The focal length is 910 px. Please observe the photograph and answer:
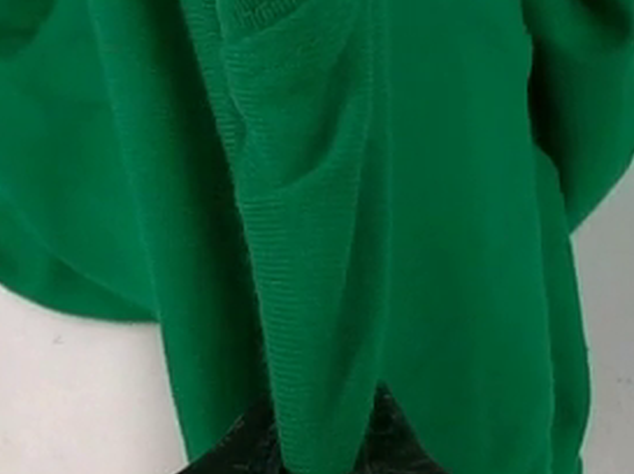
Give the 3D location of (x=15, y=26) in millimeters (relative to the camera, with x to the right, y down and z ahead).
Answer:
(-98, -68, 307)

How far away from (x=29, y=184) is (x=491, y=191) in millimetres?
185

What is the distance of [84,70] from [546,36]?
14.7 centimetres

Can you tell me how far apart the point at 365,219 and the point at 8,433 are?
31.5cm

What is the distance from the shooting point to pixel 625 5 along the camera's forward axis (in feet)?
0.844

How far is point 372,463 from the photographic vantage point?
10.2 centimetres

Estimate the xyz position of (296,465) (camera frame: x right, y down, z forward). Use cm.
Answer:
(-0.2, 2.6, 10.4)

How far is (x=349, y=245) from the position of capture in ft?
0.371

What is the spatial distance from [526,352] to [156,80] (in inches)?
3.98

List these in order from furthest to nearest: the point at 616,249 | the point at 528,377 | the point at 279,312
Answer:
the point at 616,249 > the point at 528,377 > the point at 279,312

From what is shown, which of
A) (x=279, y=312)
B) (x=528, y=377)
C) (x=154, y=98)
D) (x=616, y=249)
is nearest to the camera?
(x=279, y=312)

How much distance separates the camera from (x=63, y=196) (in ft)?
1.032

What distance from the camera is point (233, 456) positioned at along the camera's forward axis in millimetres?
105

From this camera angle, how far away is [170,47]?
0.143 meters

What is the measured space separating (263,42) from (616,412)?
0.742 ft

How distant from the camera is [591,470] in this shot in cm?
29.5

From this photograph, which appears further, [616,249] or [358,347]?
[616,249]

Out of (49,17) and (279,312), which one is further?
(49,17)

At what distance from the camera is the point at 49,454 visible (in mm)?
379

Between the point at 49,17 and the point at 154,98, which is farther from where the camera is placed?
the point at 49,17

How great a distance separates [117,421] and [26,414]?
1.77 inches

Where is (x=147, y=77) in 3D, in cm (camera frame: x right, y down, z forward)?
(-2.6, -2.4, 14.4)

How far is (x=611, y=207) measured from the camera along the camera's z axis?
0.285 metres
